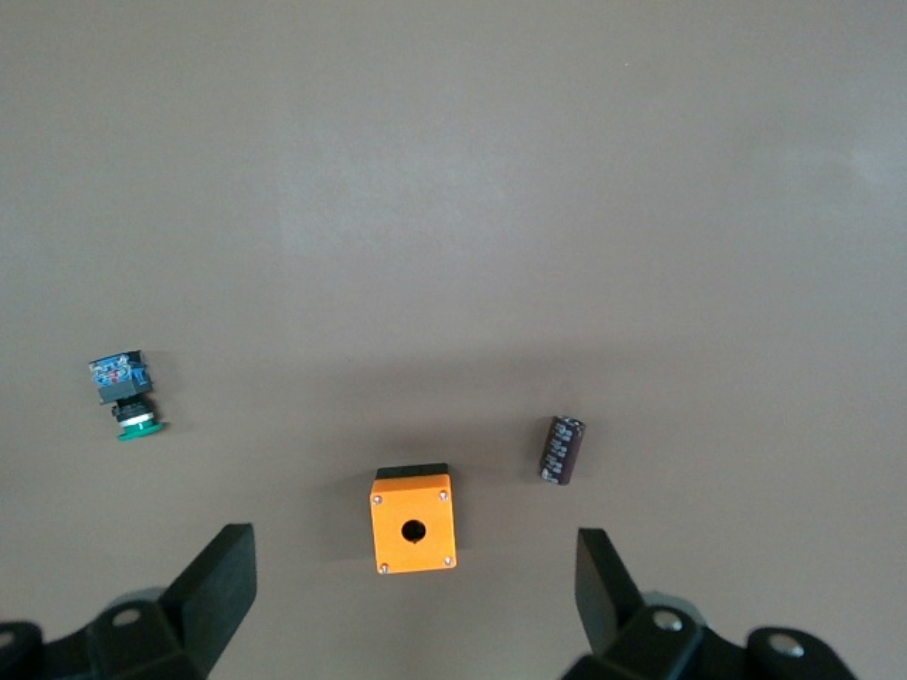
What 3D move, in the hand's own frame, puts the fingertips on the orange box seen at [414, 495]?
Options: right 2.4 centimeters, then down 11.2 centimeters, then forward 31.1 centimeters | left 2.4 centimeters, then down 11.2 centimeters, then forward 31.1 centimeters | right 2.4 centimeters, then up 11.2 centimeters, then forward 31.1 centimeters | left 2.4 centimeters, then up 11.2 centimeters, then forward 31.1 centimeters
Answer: left 2.4 centimeters, then down 11.2 centimeters, then forward 31.1 centimeters
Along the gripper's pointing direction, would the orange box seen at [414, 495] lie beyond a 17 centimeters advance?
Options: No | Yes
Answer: Yes
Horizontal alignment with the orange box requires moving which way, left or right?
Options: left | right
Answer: left
